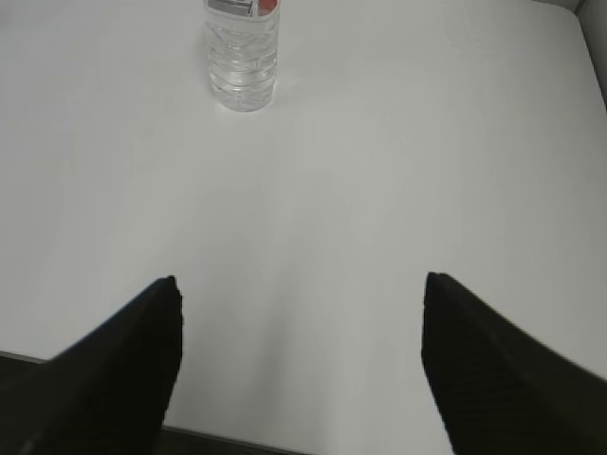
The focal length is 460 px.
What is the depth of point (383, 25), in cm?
55.1
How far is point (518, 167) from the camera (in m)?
0.44
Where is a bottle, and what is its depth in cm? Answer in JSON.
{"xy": [241, 26], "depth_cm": 36.0}
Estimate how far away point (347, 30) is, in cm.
53.8
